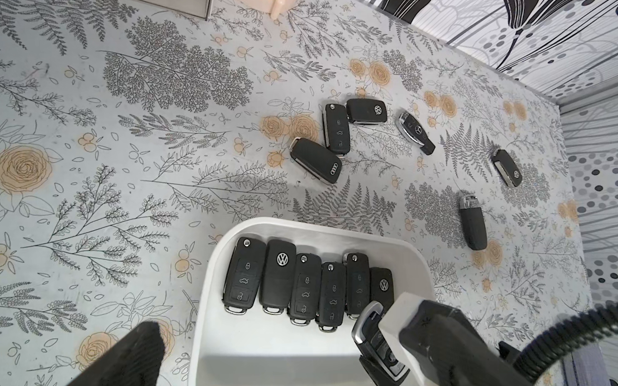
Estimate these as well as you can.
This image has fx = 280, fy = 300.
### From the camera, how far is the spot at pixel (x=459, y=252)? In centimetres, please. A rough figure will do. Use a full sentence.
The estimated depth of the spot at pixel (x=459, y=252) from the camera is 45 centimetres.

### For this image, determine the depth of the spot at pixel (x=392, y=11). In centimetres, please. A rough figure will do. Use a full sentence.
The distance between the lens and the spot at pixel (x=392, y=11) is 50 centimetres.

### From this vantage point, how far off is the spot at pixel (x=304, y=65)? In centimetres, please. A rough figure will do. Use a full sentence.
In this image, the depth of the spot at pixel (x=304, y=65) is roughly 38 centimetres.

